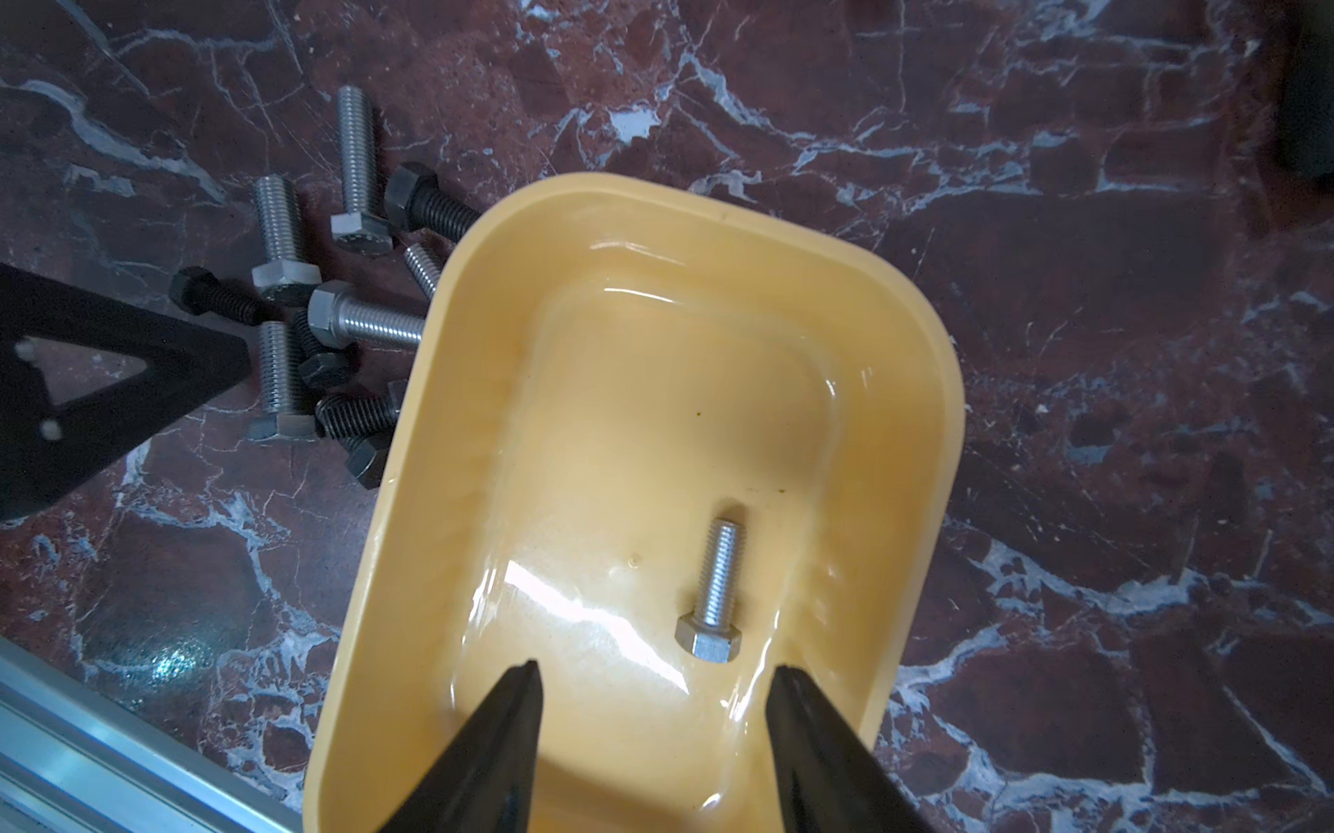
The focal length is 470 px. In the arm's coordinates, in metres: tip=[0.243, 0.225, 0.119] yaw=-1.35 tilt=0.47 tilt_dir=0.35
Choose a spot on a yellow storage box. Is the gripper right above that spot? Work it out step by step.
Yellow storage box: pixel (651, 397)
Where the gripper would land: (670, 545)
Offset right in the picture ~ -0.009 m
Offset up in the picture ~ 0.060 m
Picture right, in the arm's axes = (cos(yaw), sin(yaw)) = (cos(-1.35), sin(-1.35)) = (0.219, -0.976)
Picture up, in the arm's axes = (-sin(yaw), cos(yaw)) = (0.976, 0.219)
Move = offset right * picture right + offset up * picture up = -0.009 * (0.219, -0.976) + 0.060 * (0.976, 0.219) = (0.057, 0.022) m
New position = tip + move = (0.243, 0.225) + (0.057, 0.022) = (0.300, 0.247) m
Distance to move = sqrt(0.057**2 + 0.022**2) = 0.061 m
Lined up (within 0.02 m)? 0.061 >= 0.02, so no
